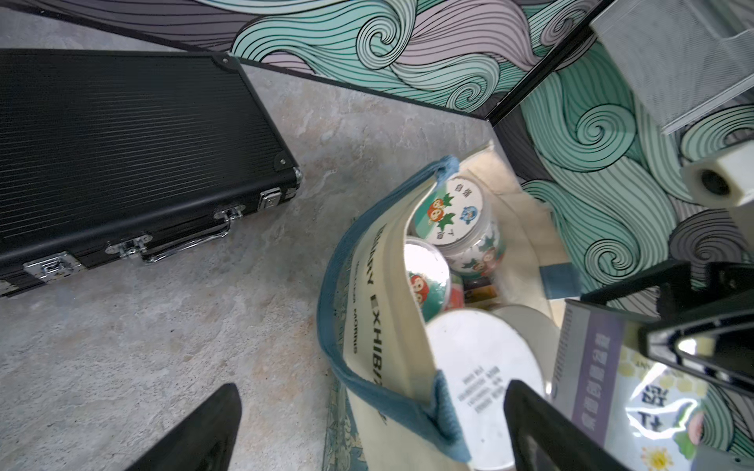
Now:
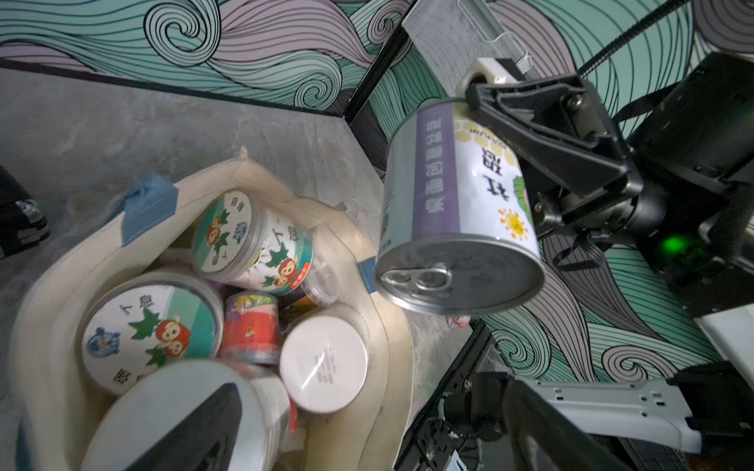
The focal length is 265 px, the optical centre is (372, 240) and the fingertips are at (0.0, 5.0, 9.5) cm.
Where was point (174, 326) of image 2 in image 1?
[420, 281]
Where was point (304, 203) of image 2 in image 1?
[516, 198]
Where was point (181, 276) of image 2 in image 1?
[424, 242]
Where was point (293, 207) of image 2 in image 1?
[499, 200]
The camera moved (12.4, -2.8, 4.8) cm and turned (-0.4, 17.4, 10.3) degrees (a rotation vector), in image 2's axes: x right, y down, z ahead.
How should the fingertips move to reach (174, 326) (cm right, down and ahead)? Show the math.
Match in image 1: (420, 281)
Lens distortion: small
Corrected for the turn = (420, 281) rotated by (0.4, -17.4, -10.3) degrees = (346, 277)
Shift in x = 346 - 174 = 172 px
Pixels from centre = 346 - 372 = -26 px
Depth = (focal length * move right - pixels from centre * move ahead) / shift = (265 * 12.4 - (-26) * 4.8) / 172 = (3286 - (-124.8)) / 172 = 3410.8 / 172 = 19.8 cm
Right of the camera ≈ -14.8 cm
Down from the camera ≈ 6.1 cm
Offset = (right, down, depth) - fingertips = (-14.8, 6.1, 19.8) - (0.0, 5.0, 9.5) = (-14.8, 1.1, 10.3) cm
Between the fingers? no
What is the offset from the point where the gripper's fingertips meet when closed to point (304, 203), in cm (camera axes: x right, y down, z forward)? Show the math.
Match in image 1: (516, 198)
Lens distortion: small
Corrected for the turn = (516, 198) rotated by (0.4, -17.4, -10.3) degrees = (416, 185)
Shift in x = 416 - 304 = 112 px
Pixels from centre = 416 - 372 = 44 px
Depth = (focal length * move right - pixels from centre * move ahead) / shift = (265 * 12.4 - 44 * 4.8) / 112 = (3286 - 211.2) / 112 = 3074.8 / 112 = 27.5 cm
Right of the camera ≈ -7.0 cm
Down from the camera ≈ -3.5 cm
Offset = (right, down, depth) - fingertips = (-7.0, -3.5, 27.5) - (0.0, 5.0, 9.5) = (-7.0, -8.5, 18.0) cm
Between the fingers? no
